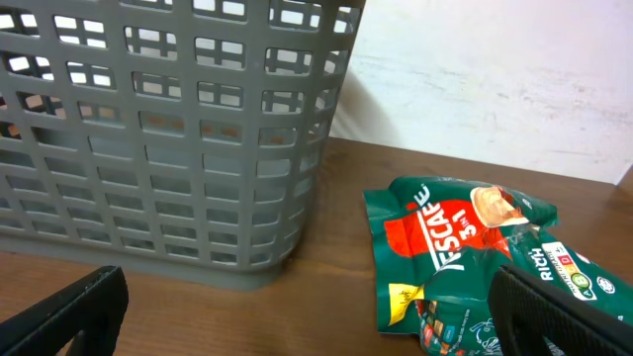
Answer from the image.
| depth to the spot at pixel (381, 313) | 27.6 cm |
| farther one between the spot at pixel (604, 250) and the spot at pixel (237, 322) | The spot at pixel (604, 250) |
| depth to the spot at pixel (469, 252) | 27.6 cm |
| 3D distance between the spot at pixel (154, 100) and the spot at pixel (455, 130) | 55.9 cm |
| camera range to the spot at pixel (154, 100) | 18.4 cm |
